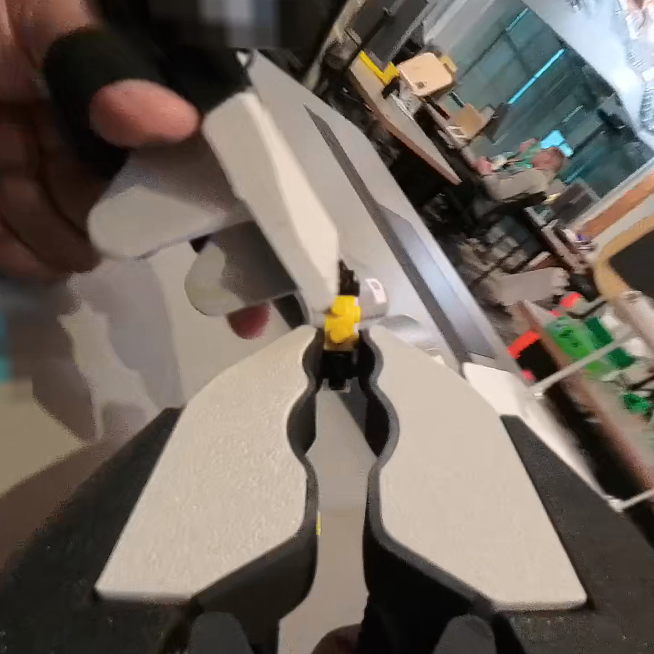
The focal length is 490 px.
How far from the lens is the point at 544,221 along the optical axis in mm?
4259

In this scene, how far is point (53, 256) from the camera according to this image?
183 millimetres

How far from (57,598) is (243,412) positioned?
42 mm

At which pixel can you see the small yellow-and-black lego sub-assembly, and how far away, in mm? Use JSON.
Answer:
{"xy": [340, 334], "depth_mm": 131}

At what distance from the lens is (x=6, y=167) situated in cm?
17.0

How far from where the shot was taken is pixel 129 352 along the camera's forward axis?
226 mm

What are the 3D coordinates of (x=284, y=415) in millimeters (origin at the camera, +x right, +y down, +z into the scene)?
(-8, 18, 94)

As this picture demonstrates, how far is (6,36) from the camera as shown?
0.150 meters

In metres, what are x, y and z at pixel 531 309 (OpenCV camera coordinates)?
(0.743, -0.053, 1.757)

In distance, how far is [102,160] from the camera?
0.487 feet

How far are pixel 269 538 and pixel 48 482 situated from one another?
0.131 metres

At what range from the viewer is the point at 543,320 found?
1744 mm

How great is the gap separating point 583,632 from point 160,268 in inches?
10.46

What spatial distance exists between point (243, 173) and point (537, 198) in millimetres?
4164

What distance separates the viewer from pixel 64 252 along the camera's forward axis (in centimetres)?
18.1
